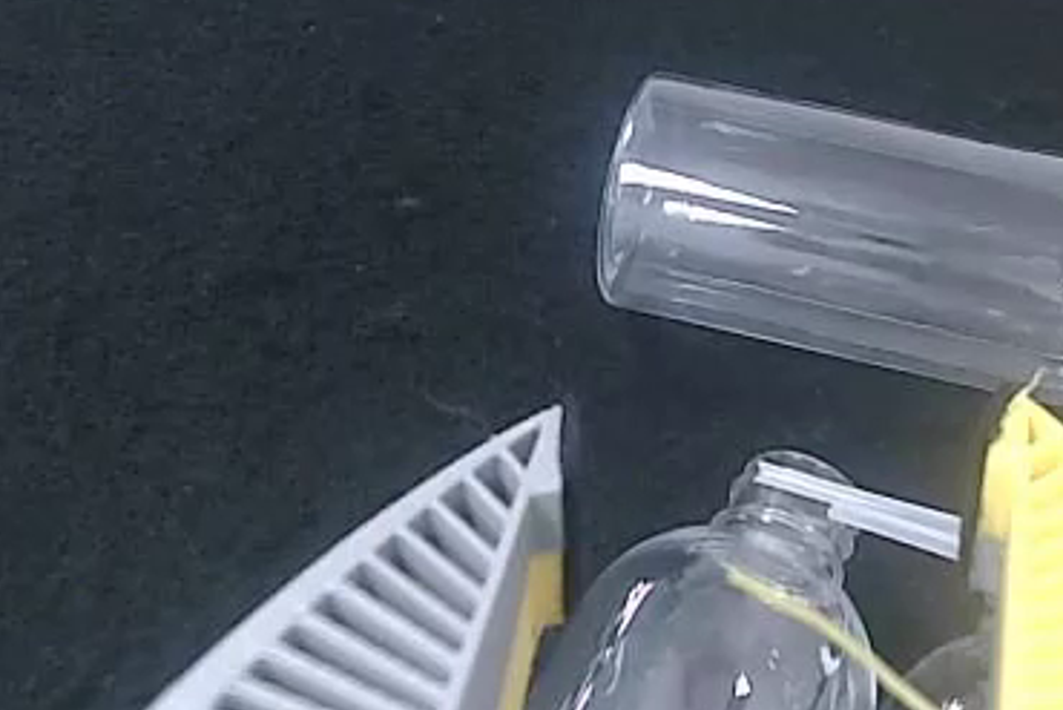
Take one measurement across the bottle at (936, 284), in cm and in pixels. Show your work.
Physical span ≈ 4.1 cm
Endpoints: (918, 371), (967, 141)
Span in pixels = √((967 − 918)² + (371 − 141)²) = 235 px
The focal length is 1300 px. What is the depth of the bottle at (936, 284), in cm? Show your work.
Distance = focal length × physical span ÷ span in pixels = 1300 × 4.1 ÷ 235 = 22.7 cm
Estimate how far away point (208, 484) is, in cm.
22.1
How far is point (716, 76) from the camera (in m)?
0.301
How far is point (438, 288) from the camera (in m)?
0.253
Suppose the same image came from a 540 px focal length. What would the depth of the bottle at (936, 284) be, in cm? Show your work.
Distance = focal length × physical span ÷ span in pixels = 540 × 4.1 ÷ 235 = 9.4 cm
